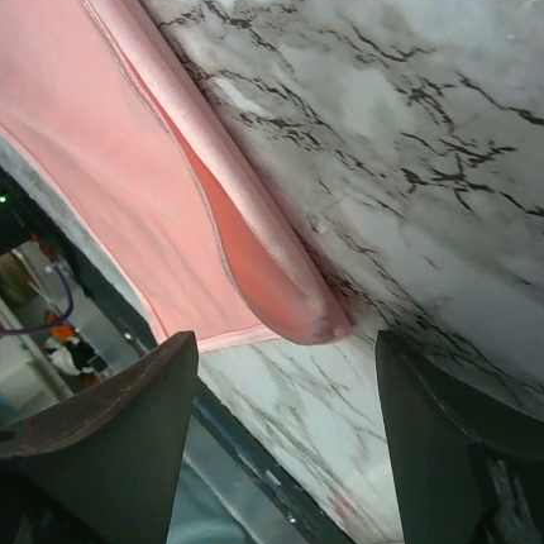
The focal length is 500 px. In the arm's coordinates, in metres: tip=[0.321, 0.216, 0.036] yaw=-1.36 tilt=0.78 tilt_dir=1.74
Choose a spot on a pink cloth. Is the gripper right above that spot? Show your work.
Pink cloth: pixel (65, 62)
Spot straight below the gripper: (302, 328)
Gap right in the image ≈ -0.148 m
Gap up in the image ≈ 0.033 m
Image right, in the arm's axes = (cos(yaw), sin(yaw)) = (cos(-1.36), sin(-1.36)) = (0.209, -0.978)
Image up, in the arm's axes = (-sin(yaw), cos(yaw)) = (0.978, 0.209)
Move = gap right × image right + gap up × image up = -0.148 × (0.209, -0.978) + 0.033 × (0.978, 0.209) = (0.001, 0.152) m
Target = tip + move = (0.321, 0.216) + (0.001, 0.152) = (0.322, 0.368) m
Distance to move = √(0.001² + 0.152²) = 0.152 m
Lined up (within 0.02 m)? 0.152 ≥ 0.02, so no
